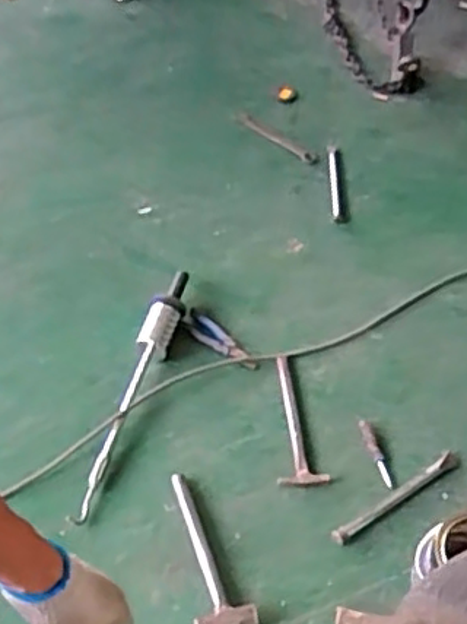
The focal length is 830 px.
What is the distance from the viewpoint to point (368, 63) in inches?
93.43

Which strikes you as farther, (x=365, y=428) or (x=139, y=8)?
(x=139, y=8)

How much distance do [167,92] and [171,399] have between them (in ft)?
3.05

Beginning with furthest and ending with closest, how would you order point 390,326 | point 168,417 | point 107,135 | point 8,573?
point 107,135 → point 390,326 → point 168,417 → point 8,573

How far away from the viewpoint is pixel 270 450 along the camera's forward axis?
164.4 cm

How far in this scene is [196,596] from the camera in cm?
143.5

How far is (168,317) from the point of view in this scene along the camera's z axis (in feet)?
5.78

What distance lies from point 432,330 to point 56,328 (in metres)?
0.82

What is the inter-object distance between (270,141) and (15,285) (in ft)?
2.55

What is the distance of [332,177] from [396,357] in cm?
52.4

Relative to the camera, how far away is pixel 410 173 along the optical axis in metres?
2.15

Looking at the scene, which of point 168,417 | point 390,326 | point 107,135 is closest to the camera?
point 168,417

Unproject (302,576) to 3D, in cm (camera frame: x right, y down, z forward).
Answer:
(12.7, 48.4, 148.4)

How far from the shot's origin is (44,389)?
1.71 metres

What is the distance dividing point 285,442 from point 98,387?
0.39 m

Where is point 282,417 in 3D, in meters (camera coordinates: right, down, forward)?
(0.100, 0.217, 1.692)

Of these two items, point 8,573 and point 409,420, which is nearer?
point 8,573

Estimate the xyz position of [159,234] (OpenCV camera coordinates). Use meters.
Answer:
(-0.169, -0.173, 1.955)

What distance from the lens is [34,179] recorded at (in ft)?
6.20

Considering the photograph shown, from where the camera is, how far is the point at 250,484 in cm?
159.6

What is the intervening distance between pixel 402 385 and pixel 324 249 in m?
0.41

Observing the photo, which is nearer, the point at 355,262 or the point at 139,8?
the point at 355,262

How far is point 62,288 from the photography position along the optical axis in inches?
70.39
